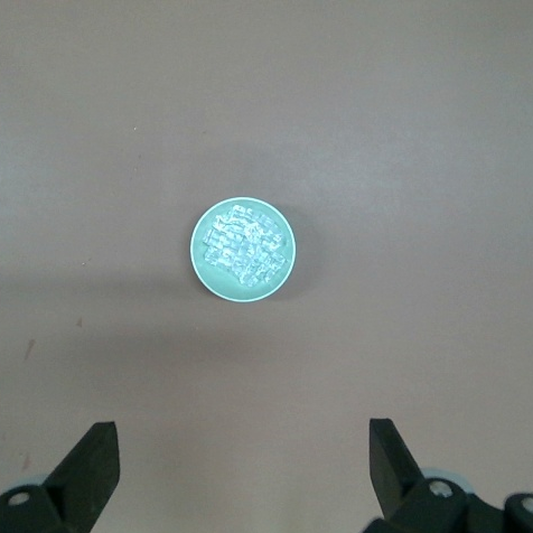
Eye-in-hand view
The pale green bowl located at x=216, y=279 appears at a camera distance of 0.58 m.
Lining my fingers up with the pale green bowl takes a sideways move of 0.06 m left.
